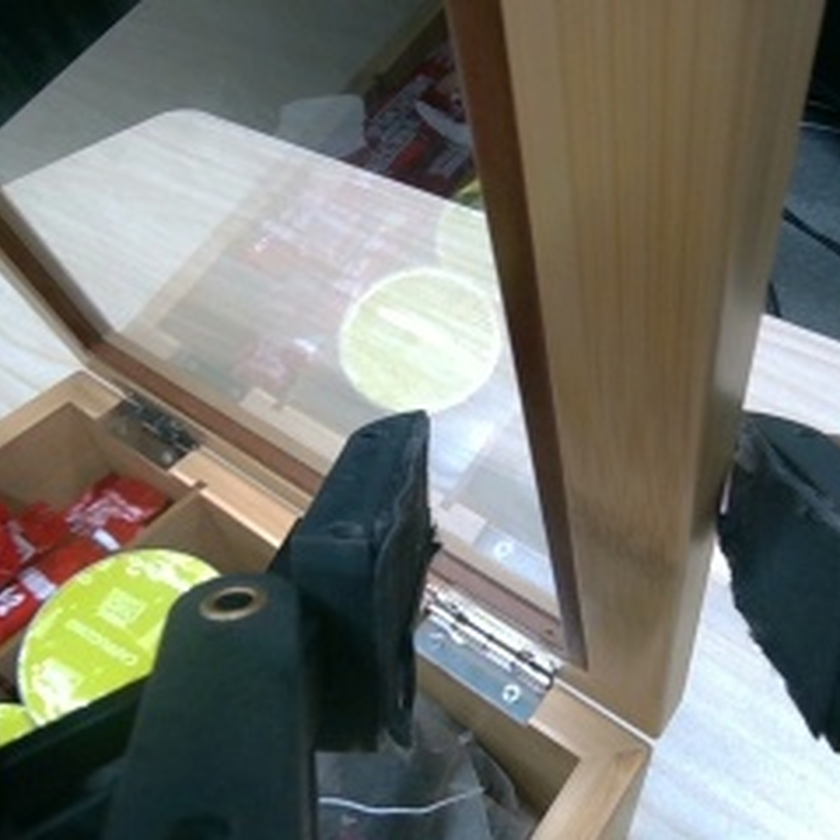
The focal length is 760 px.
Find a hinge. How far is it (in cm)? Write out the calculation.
Pixel: (484, 656)
Endpoints: (460, 680), (499, 622)
Size in pixels = √((499 - 460)² + (680 - 622)²) = 70 px
True size ≈ 1.7 cm
Depth = focal length · true size / size in pixels = 760 · 1.7 / 70 = 18.5 cm
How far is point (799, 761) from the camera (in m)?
0.242
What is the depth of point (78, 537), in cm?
23.1
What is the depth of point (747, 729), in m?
0.249
